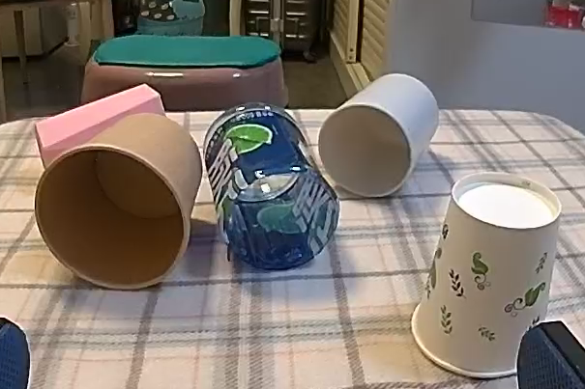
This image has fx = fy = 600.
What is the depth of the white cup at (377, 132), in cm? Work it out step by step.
Physical size ≈ 6.9 cm
Edges: (352, 97), (410, 176)
Size in the image = √((410 − 352)² + (176 − 97)²) = 98 px
Depth = focal length × physical size ÷ size in the image = 600 × 6.9 ÷ 98 = 42.2 cm
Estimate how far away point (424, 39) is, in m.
1.385
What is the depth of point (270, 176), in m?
0.327
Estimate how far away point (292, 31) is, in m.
2.534
